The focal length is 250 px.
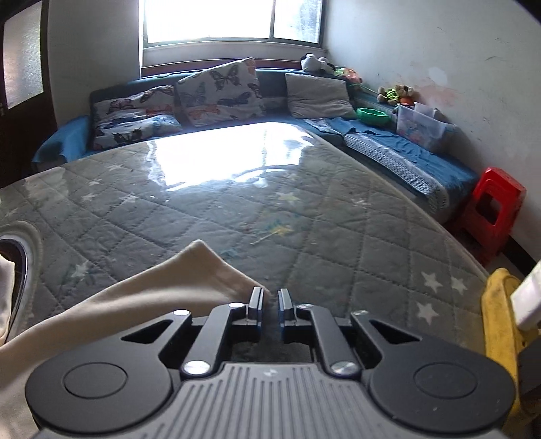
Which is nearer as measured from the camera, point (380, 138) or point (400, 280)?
point (400, 280)

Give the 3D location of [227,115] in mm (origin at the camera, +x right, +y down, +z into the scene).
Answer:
(-318, -866, 1675)

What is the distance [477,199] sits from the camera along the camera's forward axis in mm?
1142

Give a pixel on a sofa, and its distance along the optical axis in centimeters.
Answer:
[389,145], 144.4 centimeters

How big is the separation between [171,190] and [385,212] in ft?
0.884

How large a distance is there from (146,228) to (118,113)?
169.1 cm

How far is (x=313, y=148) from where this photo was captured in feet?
1.413

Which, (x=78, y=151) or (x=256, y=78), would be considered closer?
(x=78, y=151)

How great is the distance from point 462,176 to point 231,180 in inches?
63.05

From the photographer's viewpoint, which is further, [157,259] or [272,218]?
[272,218]

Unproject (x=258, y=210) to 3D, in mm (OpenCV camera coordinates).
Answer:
(-13, -26, 275)

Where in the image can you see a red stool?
(494,209)

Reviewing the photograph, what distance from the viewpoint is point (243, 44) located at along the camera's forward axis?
6.904 feet

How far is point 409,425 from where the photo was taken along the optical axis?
0.034 m

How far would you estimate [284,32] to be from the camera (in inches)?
88.74

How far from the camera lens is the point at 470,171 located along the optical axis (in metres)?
1.344

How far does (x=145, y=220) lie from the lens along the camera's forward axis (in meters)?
0.252

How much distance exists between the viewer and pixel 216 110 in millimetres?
1644

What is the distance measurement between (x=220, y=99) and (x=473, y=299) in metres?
1.890
